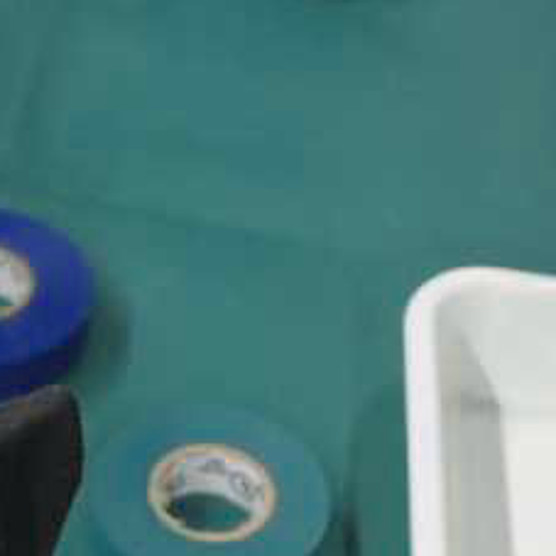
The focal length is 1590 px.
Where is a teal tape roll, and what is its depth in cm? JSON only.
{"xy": [211, 498], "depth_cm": 47.6}
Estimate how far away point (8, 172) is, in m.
0.561
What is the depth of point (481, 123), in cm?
64.0
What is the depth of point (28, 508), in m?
0.137
